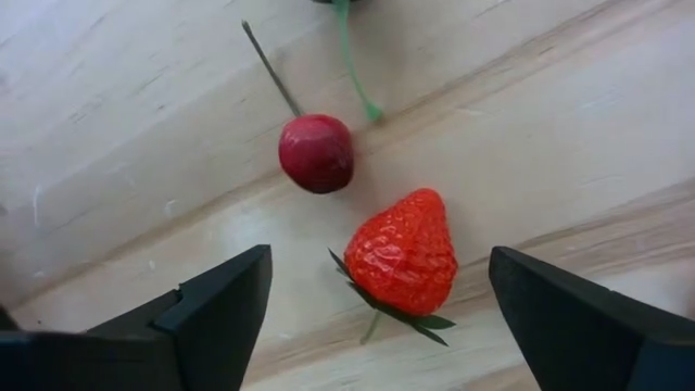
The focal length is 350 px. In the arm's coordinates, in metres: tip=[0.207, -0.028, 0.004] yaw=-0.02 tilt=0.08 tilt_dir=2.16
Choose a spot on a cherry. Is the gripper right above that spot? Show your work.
Cherry: at (316, 152)
Going straight down, the gripper lands at: (383, 260)
Error right in the picture ≈ -0.018 m
Error up in the picture ≈ 0.036 m
Picture right, in the arm's axes = (cos(yaw), sin(yaw)) = (cos(-0.02), sin(-0.02)) = (1.000, -0.020)
Picture up, in the arm's axes = (-sin(yaw), cos(yaw)) = (0.020, 1.000)
Move = error right × picture right + error up × picture up = -0.018 × (1.000, -0.020) + 0.036 × (0.020, 1.000) = (-0.017, 0.036) m
Goal = tip + move = (0.207, -0.028) + (-0.017, 0.036) = (0.190, 0.008) m
Length of the move = √((-0.017)² + 0.036²) = 0.040 m
Lined up (within 0.02 m)? 0.040 ≥ 0.02, so no
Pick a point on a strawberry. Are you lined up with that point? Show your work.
Strawberry: at (404, 253)
Going straight down, the gripper lands at: (383, 260)
Error right in the picture ≈ 0.005 m
Error up in the picture ≈ 0.011 m
Picture right, in the arm's axes = (cos(yaw), sin(yaw)) = (cos(-0.02), sin(-0.02)) = (1.000, -0.020)
Picture up, in the arm's axes = (-sin(yaw), cos(yaw)) = (0.020, 1.000)
Move = error right × picture right + error up × picture up = 0.005 × (1.000, -0.020) + 0.011 × (0.020, 1.000) = (0.005, 0.011) m
Goal = tip + move = (0.207, -0.028) + (0.005, 0.011) = (0.212, -0.017) m
Length of the move = √(0.005² + 0.011²) = 0.012 m
Lined up (within 0.02 m)? 0.012 < 0.02, so yes
